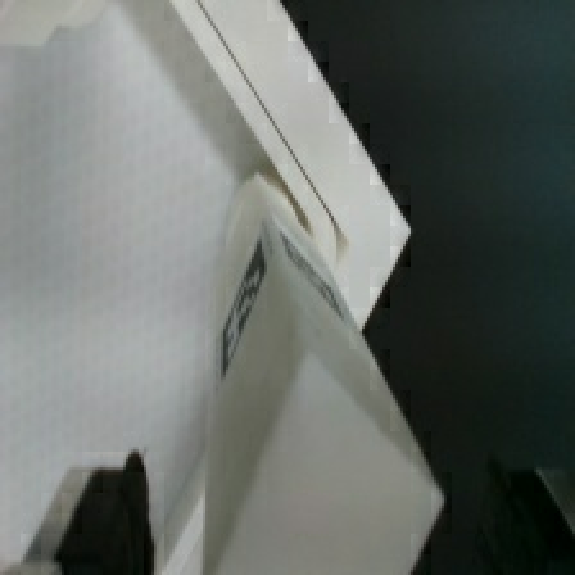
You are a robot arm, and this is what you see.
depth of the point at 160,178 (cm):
19.0
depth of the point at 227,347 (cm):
11.0
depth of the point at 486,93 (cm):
20.5
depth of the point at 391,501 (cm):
7.0
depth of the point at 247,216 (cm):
15.2
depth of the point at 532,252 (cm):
22.3
